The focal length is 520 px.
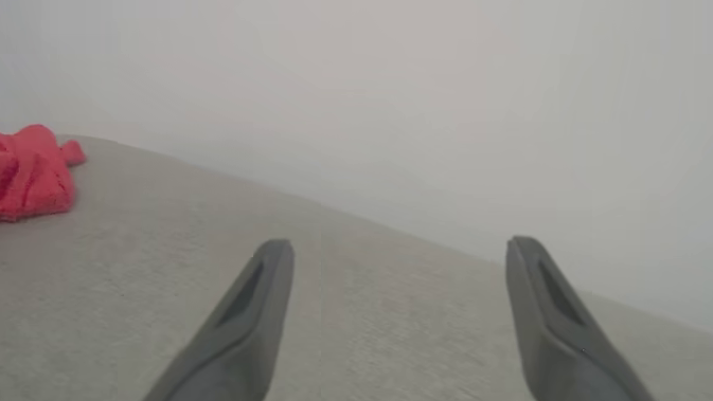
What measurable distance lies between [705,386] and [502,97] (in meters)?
0.261

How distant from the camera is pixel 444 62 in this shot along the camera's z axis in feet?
1.499

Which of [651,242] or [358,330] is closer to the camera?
[358,330]

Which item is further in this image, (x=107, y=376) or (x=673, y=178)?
(x=673, y=178)

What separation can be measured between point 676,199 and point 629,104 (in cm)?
8.8

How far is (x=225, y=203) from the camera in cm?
43.6

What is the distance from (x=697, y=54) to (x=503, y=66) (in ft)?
0.480

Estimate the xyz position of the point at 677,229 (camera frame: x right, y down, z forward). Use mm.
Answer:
(267, 24, 421)

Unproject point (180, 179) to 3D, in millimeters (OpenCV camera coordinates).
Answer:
(-155, -19, 472)

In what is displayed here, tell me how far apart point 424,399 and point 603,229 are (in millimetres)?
267

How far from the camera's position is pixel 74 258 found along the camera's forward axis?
1.175 ft

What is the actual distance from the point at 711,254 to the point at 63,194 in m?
0.517

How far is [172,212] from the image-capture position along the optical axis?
0.418m

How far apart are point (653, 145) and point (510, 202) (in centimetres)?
13.0

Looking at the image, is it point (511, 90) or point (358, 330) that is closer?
point (358, 330)

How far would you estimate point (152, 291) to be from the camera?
1.084ft

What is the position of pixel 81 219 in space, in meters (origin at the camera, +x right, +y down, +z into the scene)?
(-0.205, 0.014, 0.403)

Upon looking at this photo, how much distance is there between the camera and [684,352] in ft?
1.010

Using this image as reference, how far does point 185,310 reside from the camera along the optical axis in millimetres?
317

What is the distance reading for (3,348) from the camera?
28.7cm

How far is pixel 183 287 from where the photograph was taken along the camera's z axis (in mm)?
335
